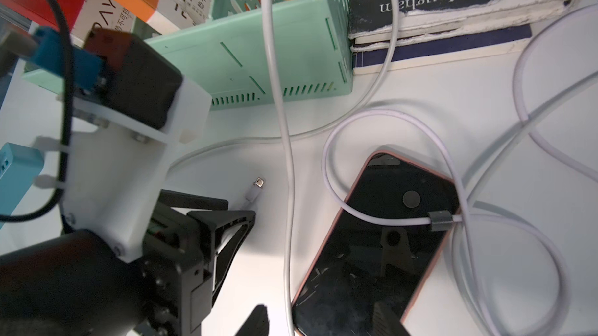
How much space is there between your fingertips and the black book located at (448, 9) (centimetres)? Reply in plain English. Around 20.9 cm to the black book located at (448, 9).
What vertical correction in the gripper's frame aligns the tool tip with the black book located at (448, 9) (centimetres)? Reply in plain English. The up/down offset of the black book located at (448, 9) from the tool axis, in the end effector's frame, is 12.4 cm up.
